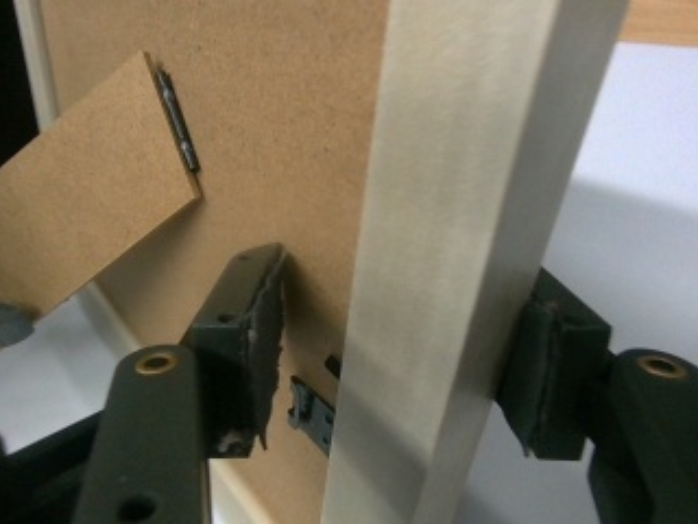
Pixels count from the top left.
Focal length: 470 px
distance from point (323, 276) to the small dark metal hinge at (175, 121)?

3.1 in.

Tell me the distance from the camera to point (347, 204).

3.6 in.

Which is nearer in depth, the small dark metal hinge at (175, 121) or point (489, 376)?

Point (489, 376).

nearer the camera? point (583, 490) or point (616, 112)

Point (583, 490).

